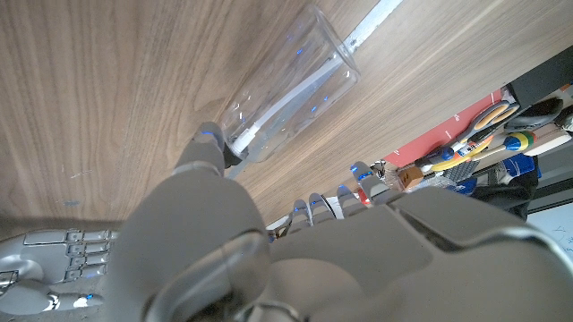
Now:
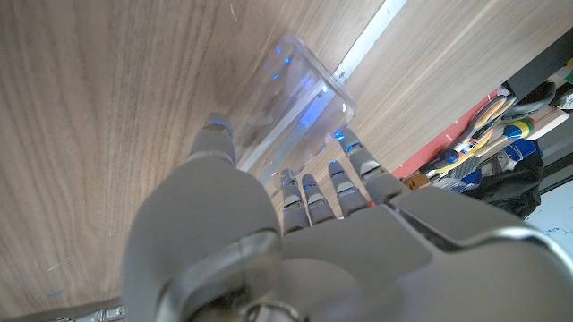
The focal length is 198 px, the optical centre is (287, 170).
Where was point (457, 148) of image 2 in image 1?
[455, 147]
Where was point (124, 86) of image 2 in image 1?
[164, 11]
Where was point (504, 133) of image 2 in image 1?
[504, 143]
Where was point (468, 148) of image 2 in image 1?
[466, 150]
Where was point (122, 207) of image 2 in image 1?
[142, 130]
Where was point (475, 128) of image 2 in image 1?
[475, 129]
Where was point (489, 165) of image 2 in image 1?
[486, 175]
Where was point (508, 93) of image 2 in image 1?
[513, 101]
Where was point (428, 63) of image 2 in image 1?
[435, 48]
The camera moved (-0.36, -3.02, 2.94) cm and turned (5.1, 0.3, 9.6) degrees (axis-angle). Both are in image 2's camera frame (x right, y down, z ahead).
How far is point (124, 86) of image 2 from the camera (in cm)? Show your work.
In image 1: (164, 11)
Lens distortion: small, but non-square pixels can throw off triangulation
Depth ≈ 13.2 cm
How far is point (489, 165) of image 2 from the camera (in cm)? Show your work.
In image 1: (486, 175)
Lens distortion: small
Corrected for the turn = (486, 175) rotated by (-5.1, -0.3, -9.6) degrees = (483, 159)
Shift in x = 483 - 489 = -6 px, too small to triangulate
Depth ≈ 103.6 cm
